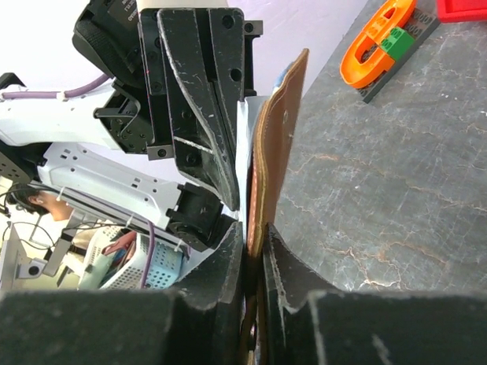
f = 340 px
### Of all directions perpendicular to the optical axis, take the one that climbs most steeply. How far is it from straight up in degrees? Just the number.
16

